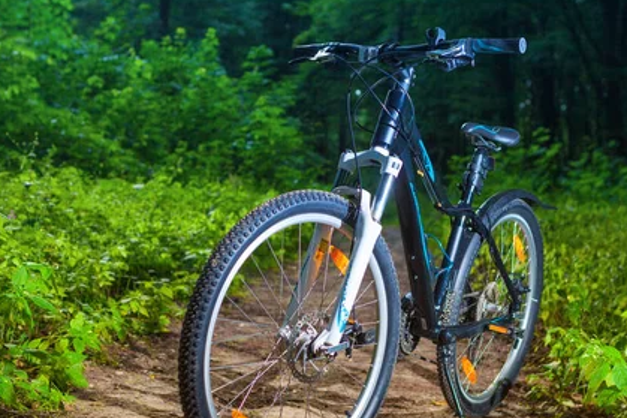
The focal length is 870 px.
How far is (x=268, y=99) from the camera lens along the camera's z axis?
16105 millimetres

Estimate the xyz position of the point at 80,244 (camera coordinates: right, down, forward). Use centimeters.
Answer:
(-145, 22, 541)

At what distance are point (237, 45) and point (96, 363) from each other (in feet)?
69.8

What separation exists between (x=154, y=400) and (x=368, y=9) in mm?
12762

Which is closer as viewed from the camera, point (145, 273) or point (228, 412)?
point (228, 412)

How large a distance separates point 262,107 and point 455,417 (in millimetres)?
10946

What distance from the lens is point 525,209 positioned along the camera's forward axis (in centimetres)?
437

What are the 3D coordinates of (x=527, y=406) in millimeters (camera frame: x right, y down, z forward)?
(1061, 980, 4337)

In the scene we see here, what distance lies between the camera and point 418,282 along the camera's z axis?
3511mm

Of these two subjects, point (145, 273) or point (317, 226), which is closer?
point (317, 226)

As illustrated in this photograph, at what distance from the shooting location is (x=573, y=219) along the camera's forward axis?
9403 millimetres

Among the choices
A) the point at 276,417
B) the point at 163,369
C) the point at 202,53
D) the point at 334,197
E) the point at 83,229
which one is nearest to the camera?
the point at 334,197

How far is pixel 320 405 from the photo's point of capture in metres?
4.04

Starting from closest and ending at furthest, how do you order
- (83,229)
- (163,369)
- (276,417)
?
(276,417) < (163,369) < (83,229)

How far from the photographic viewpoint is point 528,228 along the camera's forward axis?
4.45 m

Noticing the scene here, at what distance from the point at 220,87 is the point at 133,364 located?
992cm

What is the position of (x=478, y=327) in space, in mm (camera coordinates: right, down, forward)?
(737, 530, 3918)

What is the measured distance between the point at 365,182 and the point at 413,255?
0.62 meters

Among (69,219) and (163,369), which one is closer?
(163,369)

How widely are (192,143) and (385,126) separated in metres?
10.4

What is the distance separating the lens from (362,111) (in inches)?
644

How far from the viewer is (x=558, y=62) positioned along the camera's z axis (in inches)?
646

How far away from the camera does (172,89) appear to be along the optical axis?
1392 cm
